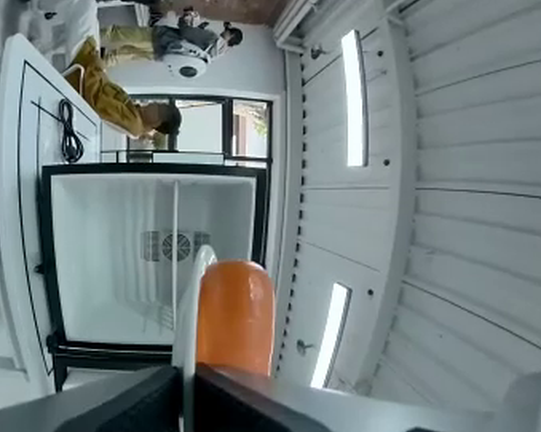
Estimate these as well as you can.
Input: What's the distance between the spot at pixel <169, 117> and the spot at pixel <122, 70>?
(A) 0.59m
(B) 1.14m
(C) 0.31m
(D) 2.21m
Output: D
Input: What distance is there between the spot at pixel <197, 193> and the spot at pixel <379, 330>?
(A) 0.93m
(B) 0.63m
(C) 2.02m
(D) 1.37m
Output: C
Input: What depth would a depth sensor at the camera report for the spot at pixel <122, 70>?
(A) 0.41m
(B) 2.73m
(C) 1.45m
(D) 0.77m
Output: B
